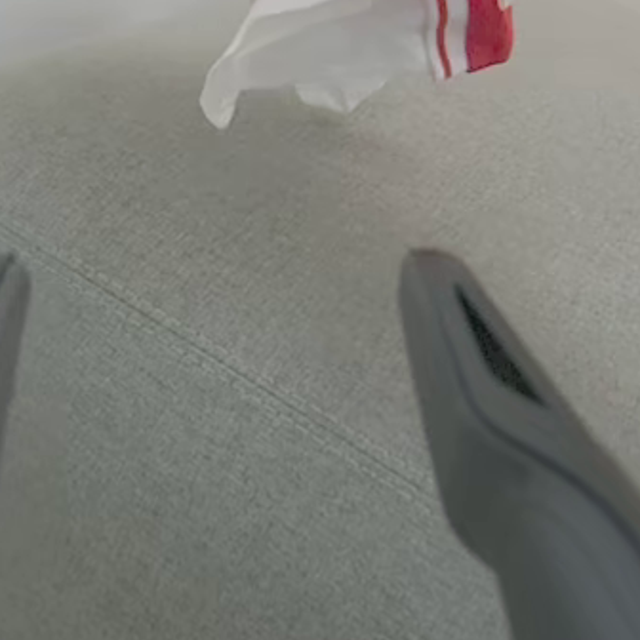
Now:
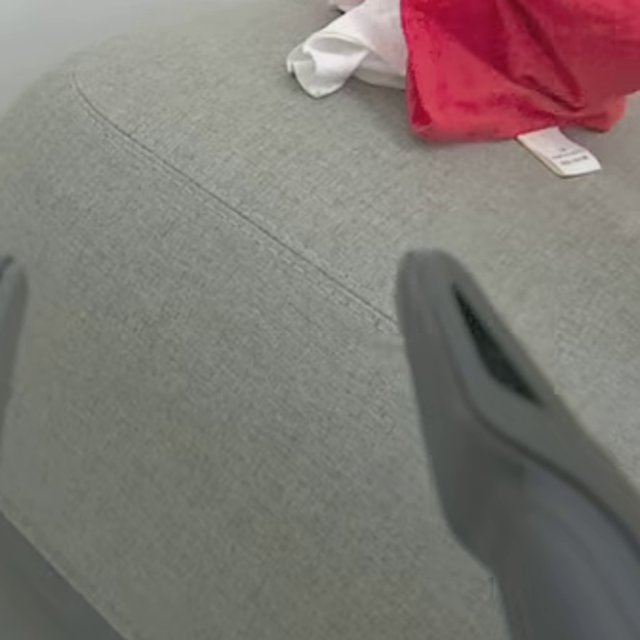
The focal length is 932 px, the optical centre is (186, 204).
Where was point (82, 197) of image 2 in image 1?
out of view
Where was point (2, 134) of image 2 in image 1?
out of view
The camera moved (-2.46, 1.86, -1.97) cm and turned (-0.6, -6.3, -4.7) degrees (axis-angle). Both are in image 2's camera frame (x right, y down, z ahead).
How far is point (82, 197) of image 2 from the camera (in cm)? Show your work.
Same point in image 1: out of view, so can't triangulate
Estimated depth ≈ 41.8 cm
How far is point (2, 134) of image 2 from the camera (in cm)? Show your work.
Same point in image 1: out of view, so can't triangulate
Estimated depth ≈ 45.8 cm
